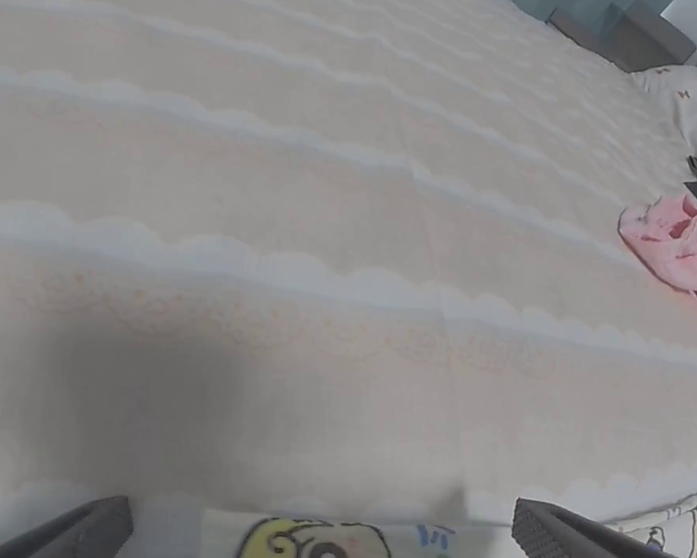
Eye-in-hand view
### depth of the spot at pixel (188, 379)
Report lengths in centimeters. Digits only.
9.7

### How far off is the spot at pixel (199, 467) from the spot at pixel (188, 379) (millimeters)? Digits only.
23

